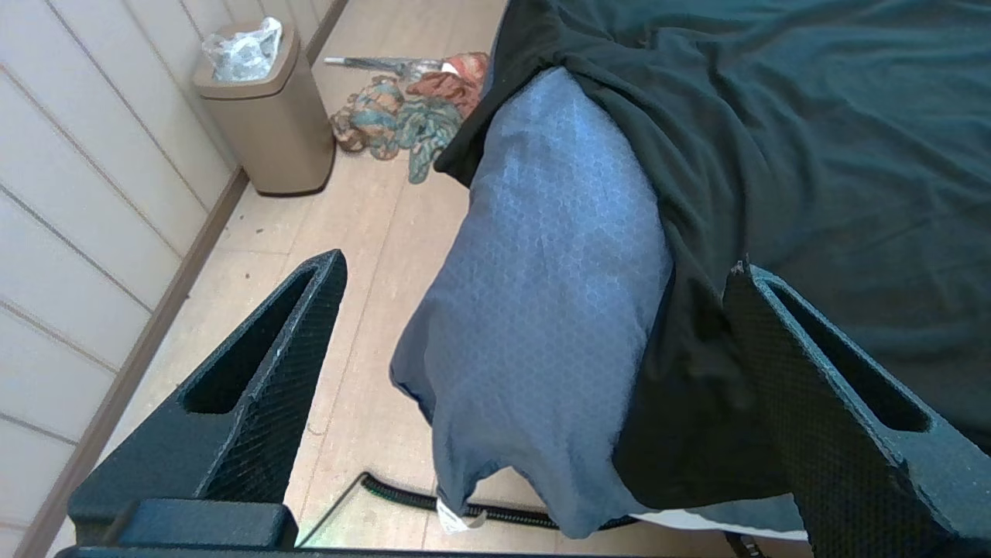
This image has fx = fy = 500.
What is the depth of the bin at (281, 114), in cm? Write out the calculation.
True span ≈ 21.3 cm
Endpoints: (226, 138), (319, 99)
Apparent span = √((319 − 226)² + (138 − 99)²) = 101 px
Depth = focal length × true span ÷ apparent span = 500 × 21.3 ÷ 101 = 105.4 cm
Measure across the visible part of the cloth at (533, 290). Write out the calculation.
True span ≈ 33.0 cm
Endpoints: (514, 468), (557, 70)
Apparent span = √((557 − 514)² + (468 − 70)²) = 400 px
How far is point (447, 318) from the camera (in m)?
0.361
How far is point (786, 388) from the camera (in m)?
0.091
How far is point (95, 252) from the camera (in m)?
0.842
